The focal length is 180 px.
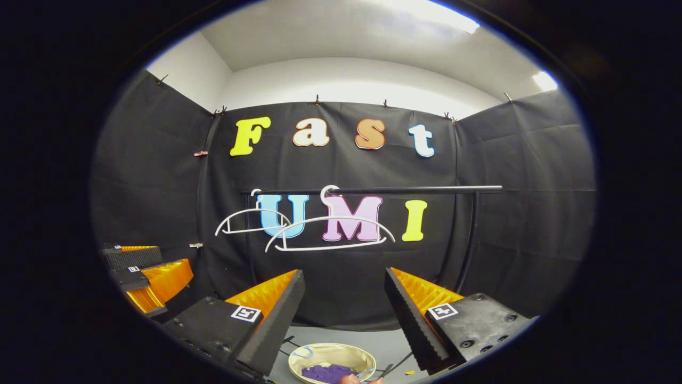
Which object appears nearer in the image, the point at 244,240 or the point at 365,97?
the point at 244,240

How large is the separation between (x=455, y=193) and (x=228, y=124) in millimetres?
1355

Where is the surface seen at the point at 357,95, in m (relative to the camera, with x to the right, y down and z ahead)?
(0.138, -1.015, 1.263)

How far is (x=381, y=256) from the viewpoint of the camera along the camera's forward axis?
3.276 ft

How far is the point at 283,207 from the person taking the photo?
37.87 inches

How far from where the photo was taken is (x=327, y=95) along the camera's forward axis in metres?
1.229

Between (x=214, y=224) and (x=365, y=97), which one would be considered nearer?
(x=214, y=224)

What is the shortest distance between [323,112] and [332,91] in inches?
17.52

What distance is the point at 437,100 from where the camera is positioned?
1.356 m

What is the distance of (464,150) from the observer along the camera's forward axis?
3.460ft

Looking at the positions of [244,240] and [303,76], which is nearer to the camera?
[244,240]

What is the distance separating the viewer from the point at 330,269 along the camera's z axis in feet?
3.211

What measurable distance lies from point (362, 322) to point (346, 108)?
1.862 meters

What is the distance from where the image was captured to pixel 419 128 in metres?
1.108

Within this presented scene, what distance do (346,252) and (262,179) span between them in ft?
2.347

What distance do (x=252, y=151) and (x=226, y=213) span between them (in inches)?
19.38

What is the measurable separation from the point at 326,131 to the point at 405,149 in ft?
1.803

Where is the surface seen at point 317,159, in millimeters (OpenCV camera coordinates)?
(-148, -257, 1009)

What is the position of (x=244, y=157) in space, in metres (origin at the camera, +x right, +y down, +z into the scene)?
(-0.627, -0.282, 0.941)

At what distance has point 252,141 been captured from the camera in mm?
950

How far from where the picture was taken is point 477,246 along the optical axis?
814 mm
